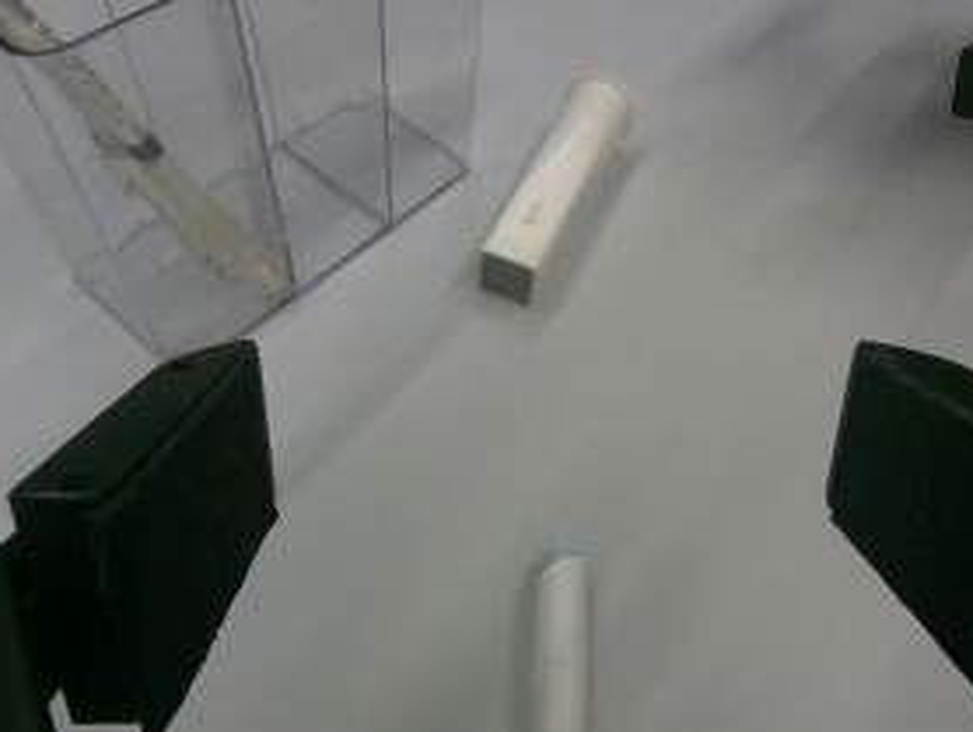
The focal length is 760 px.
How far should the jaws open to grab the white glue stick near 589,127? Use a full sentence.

The breadth of the white glue stick near 589,127 is about 19 millimetres.

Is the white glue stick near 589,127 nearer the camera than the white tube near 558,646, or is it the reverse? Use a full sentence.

When the white glue stick near 589,127 and the white tube near 558,646 are compared by distance to the camera, the closer is the white tube.

